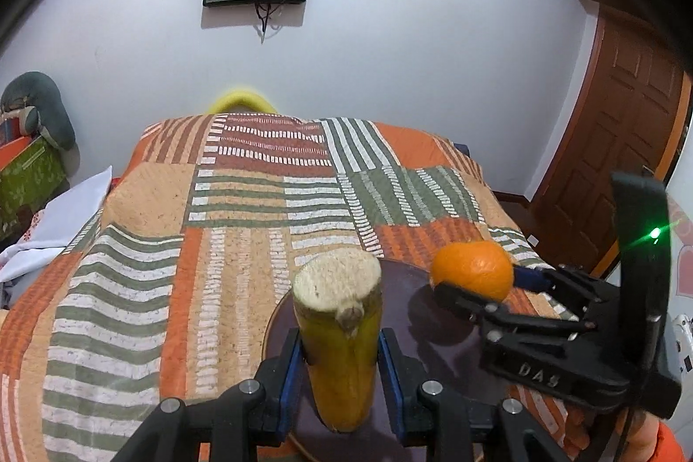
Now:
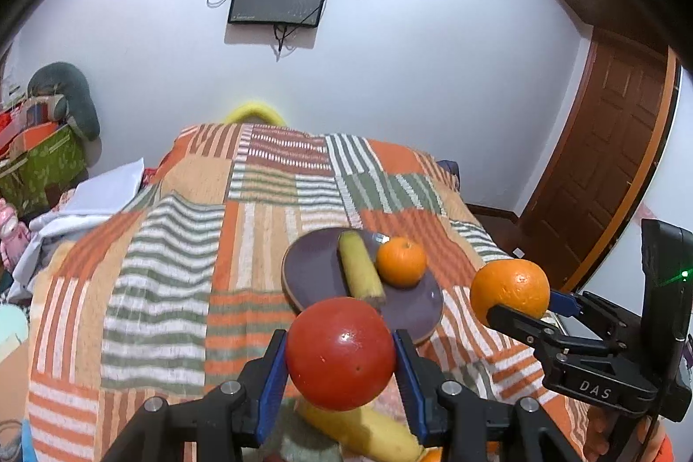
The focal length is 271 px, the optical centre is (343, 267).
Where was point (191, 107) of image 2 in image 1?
[170, 102]
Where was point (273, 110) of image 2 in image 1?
[261, 97]
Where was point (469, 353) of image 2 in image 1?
hidden
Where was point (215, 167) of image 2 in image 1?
[173, 178]
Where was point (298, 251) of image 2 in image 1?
[289, 321]
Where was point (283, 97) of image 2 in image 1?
[271, 83]
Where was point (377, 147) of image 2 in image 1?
[388, 133]
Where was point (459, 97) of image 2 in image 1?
[466, 75]
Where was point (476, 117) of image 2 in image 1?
[484, 96]
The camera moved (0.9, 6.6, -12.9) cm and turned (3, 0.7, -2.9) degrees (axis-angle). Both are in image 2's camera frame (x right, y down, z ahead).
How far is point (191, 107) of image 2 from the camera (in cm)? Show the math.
Match in image 1: (170, 102)
Lens distortion: too large to triangulate
Depth: about 97.1 cm
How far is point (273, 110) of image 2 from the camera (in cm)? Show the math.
Match in image 1: (261, 97)
Lens distortion: too large to triangulate
Depth: about 111.6 cm
